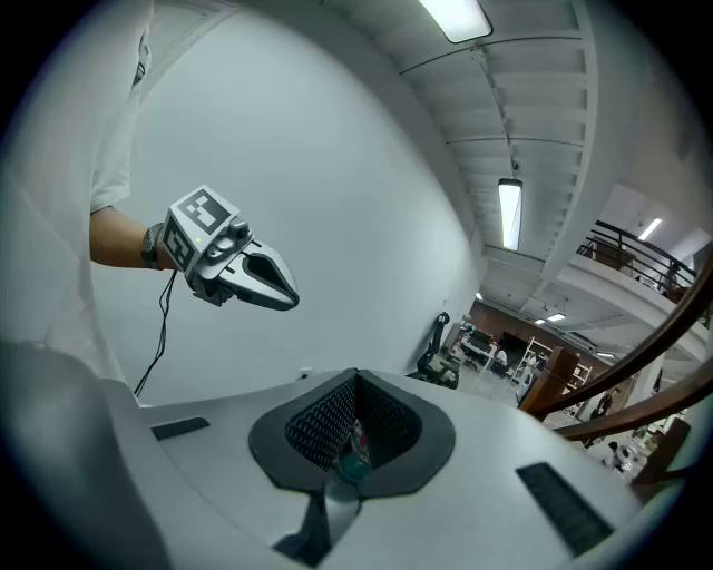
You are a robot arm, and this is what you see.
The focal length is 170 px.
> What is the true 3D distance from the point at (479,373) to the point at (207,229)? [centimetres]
648.8 centimeters
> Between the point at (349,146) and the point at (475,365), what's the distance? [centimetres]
676.4 centimeters
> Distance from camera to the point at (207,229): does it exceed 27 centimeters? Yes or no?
No
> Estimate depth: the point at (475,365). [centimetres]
482.3 centimeters
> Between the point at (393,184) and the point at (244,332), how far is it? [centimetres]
119.6 centimeters
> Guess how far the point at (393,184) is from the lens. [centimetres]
96.6 centimeters
